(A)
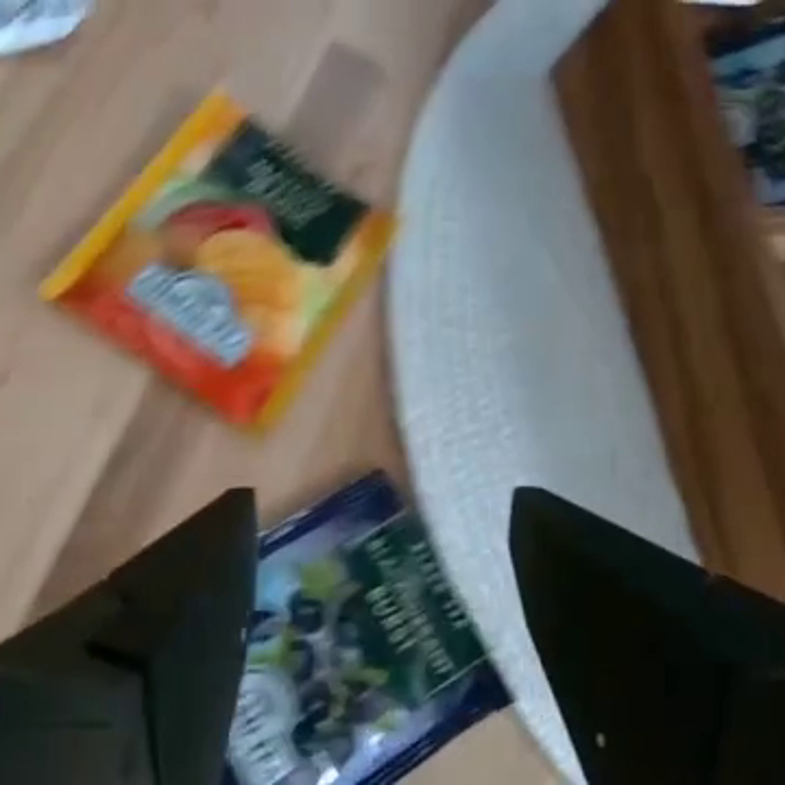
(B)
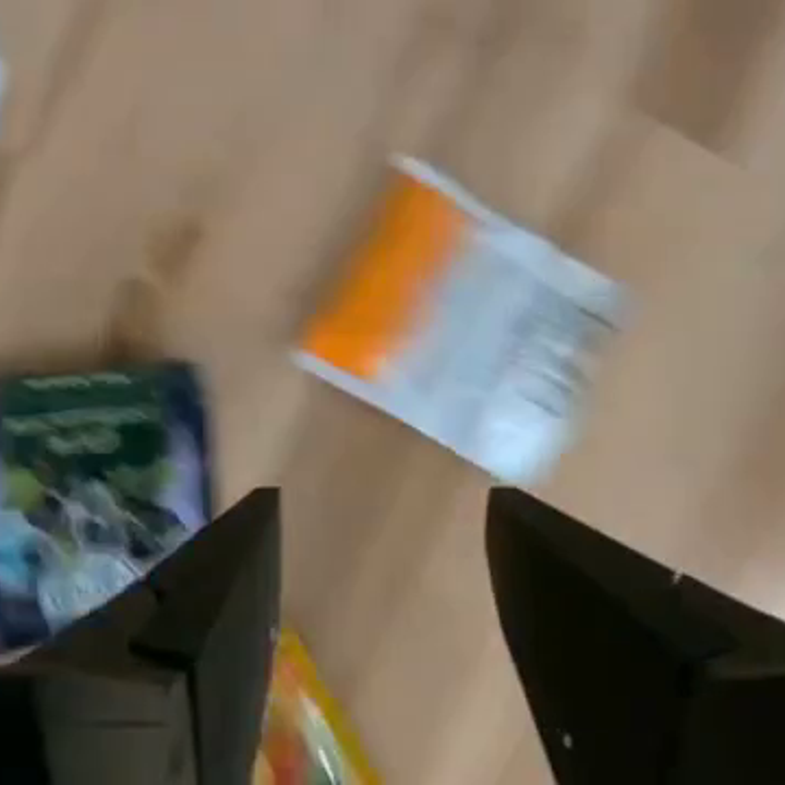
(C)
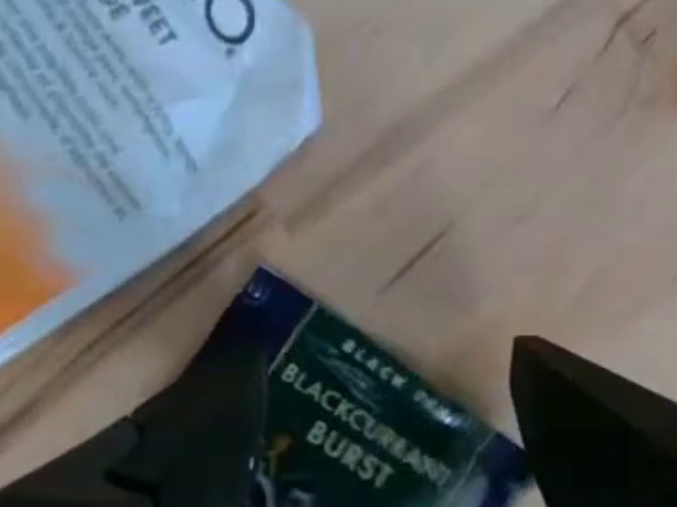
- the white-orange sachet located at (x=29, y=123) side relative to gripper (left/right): left
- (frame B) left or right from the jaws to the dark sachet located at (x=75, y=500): left
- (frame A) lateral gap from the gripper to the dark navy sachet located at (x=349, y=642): left by 6 mm
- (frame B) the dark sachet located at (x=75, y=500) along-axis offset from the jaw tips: 72 mm
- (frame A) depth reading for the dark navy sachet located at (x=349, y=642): 174 mm
